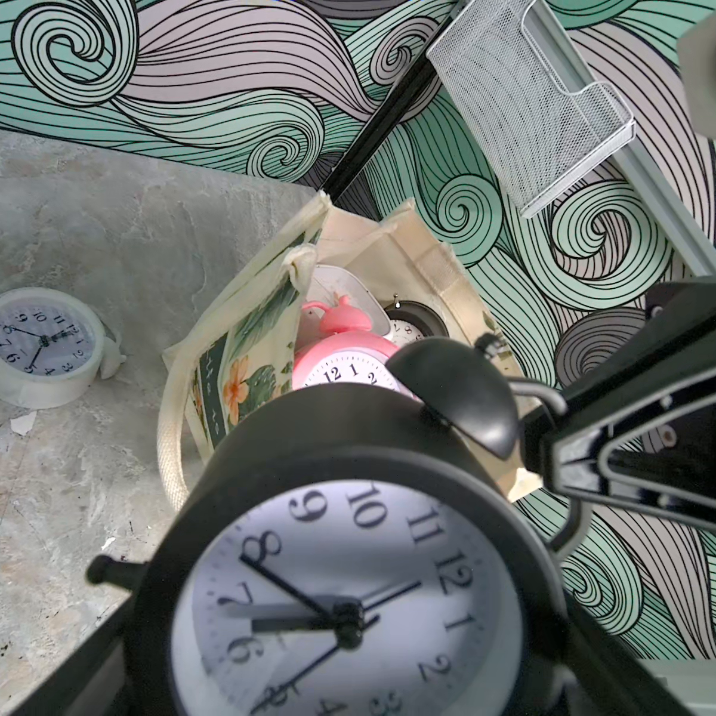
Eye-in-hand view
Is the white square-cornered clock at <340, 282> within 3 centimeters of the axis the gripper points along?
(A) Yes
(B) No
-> A
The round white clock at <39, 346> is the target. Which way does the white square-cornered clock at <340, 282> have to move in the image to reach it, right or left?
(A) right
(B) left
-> B
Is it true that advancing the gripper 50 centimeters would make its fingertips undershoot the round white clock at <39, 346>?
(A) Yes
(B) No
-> B
